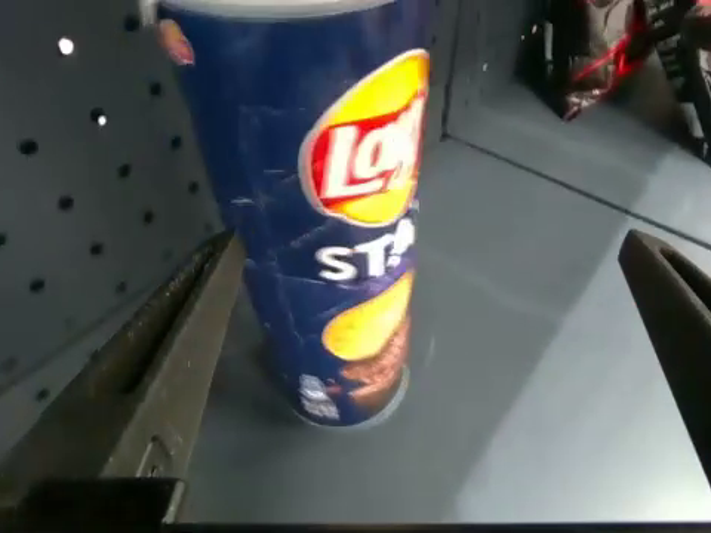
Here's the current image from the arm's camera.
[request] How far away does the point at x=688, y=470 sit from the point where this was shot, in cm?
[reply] 21.4 centimeters
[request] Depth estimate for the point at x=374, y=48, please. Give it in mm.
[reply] 103 millimeters
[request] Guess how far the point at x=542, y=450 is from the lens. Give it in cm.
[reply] 22.0 centimeters
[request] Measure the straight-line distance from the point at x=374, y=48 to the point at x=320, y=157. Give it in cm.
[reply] 2.8 centimeters
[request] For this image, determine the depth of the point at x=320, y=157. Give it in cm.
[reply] 11.8 centimeters
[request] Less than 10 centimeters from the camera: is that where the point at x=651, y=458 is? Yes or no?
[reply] no
